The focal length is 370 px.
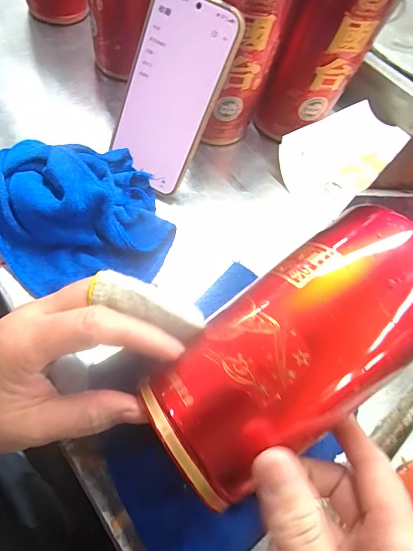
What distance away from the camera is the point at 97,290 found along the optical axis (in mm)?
190

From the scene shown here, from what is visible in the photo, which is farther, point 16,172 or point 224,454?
point 16,172

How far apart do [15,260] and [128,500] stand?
18.8 centimetres

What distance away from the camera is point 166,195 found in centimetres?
34.5

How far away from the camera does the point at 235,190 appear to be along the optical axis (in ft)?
1.198

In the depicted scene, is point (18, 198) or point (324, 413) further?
point (18, 198)

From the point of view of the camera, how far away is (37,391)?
0.191 meters

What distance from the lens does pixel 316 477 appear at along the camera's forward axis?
20.7 cm

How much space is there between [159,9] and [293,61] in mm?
135

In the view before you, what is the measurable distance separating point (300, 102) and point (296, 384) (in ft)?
0.926

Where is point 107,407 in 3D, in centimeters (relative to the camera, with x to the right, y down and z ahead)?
(-5.0, 6.6, 19.0)

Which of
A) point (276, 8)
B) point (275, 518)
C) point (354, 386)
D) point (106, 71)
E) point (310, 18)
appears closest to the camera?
point (275, 518)

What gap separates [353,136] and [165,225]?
0.838 feet

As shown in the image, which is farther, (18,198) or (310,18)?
(310,18)

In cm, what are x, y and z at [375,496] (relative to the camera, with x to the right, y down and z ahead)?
(7.6, 9.9, 18.1)

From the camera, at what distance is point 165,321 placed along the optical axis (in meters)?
0.193

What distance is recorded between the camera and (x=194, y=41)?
0.884 ft

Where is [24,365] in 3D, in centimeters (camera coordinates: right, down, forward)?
(-8.7, 4.2, 17.6)

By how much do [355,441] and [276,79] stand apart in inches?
12.16

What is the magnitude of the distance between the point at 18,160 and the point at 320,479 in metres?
0.296

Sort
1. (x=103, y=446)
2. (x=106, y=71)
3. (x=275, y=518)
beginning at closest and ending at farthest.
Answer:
(x=275, y=518), (x=103, y=446), (x=106, y=71)

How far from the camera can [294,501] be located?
0.152 metres

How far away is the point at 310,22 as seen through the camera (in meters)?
0.307
